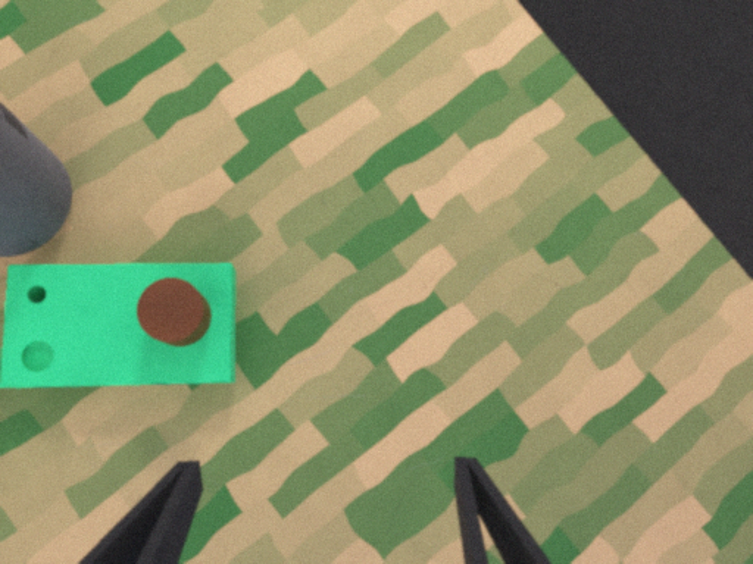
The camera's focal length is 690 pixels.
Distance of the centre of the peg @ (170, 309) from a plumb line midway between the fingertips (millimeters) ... 72 mm
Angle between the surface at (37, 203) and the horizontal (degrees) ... 90°
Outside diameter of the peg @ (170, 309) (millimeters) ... 25 mm
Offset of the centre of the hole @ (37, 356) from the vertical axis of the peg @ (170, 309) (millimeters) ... 57 mm
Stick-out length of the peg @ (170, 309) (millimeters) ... 23 mm
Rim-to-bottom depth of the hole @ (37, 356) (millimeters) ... 4 mm
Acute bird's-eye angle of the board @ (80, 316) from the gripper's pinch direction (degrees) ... 1°
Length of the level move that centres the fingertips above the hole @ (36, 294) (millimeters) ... 125 mm
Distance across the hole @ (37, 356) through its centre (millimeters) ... 12 mm
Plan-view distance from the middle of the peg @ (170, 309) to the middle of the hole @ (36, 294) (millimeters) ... 58 mm
